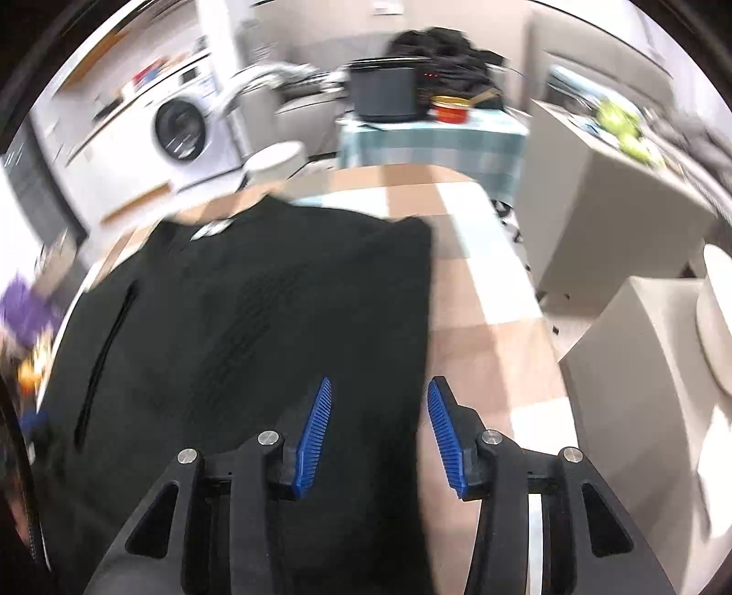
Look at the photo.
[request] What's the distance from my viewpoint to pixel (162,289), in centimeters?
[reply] 25.1 centimeters, roughly.
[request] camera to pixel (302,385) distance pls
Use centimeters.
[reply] Its depth is about 17.0 centimeters.
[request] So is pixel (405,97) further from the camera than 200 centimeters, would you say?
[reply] no
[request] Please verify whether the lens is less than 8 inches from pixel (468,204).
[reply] no
